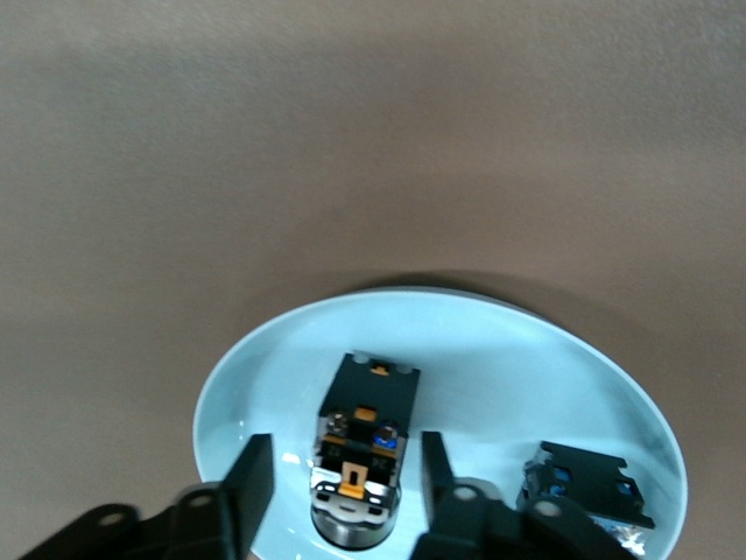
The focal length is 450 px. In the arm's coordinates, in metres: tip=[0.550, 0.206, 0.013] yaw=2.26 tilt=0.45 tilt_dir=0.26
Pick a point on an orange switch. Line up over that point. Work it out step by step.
Orange switch: at (363, 456)
Spot straight below the gripper: (348, 455)
Error right in the image: about 0.011 m
Error up in the image: about 0.021 m
Image right, in the arm's axes = (cos(yaw), sin(yaw)) = (cos(2.26), sin(2.26)) = (-0.636, 0.772)
Image up, in the arm's axes = (-sin(yaw), cos(yaw)) = (-0.772, -0.636)
Move = error right * image right + error up * image up = 0.011 * (-0.636, 0.772) + 0.021 * (-0.772, -0.636) = (-0.023, -0.005) m
Goal = tip + move = (0.550, 0.206) + (-0.023, -0.005) = (0.527, 0.201) m
Length of the move = sqrt((-0.023)^2 + (-0.005)^2) = 0.024 m
Lined up before the move (within 0.02 m)? 0.024 >= 0.02, so no
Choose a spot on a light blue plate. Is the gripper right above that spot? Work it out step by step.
Light blue plate: at (490, 363)
Spot straight below the gripper: (348, 455)
Error right in the image: about 0.048 m
Error up in the image: about 0.036 m
Image right, in the arm's axes = (cos(yaw), sin(yaw)) = (cos(2.26), sin(2.26)) = (-0.636, 0.772)
Image up, in the arm's axes = (-sin(yaw), cos(yaw)) = (-0.772, -0.636)
Move = error right * image right + error up * image up = 0.048 * (-0.636, 0.772) + 0.036 * (-0.772, -0.636) = (-0.058, 0.014) m
Goal = tip + move = (0.550, 0.206) + (-0.058, 0.014) = (0.492, 0.220) m
Length of the move = sqrt((-0.058)^2 + 0.014^2) = 0.060 m
Lined up (within 0.02 m)? 0.060 >= 0.02, so no
